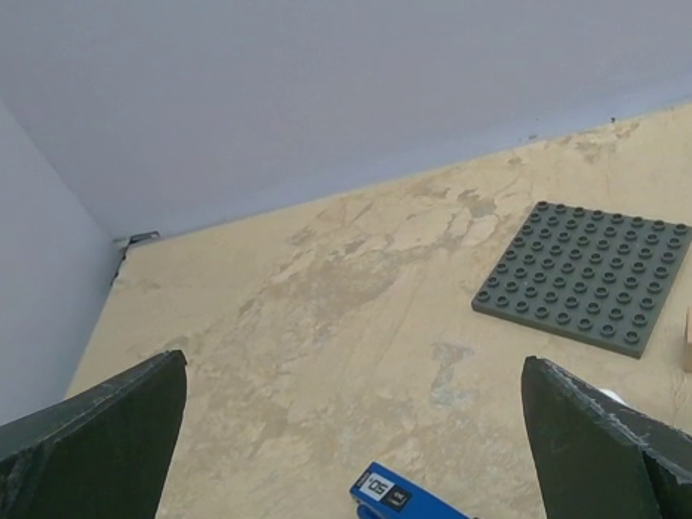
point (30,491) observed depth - 8.4 cm
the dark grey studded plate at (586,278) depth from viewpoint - 42.2 cm
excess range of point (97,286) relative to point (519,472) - 34.3 cm
